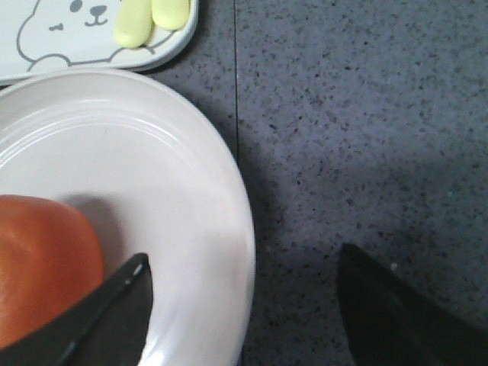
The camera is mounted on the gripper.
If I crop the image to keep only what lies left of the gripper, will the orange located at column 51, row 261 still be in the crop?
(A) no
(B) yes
B

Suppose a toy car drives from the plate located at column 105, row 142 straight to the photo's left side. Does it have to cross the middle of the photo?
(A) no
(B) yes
A

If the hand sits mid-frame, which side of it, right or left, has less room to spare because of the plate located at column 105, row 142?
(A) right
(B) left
B

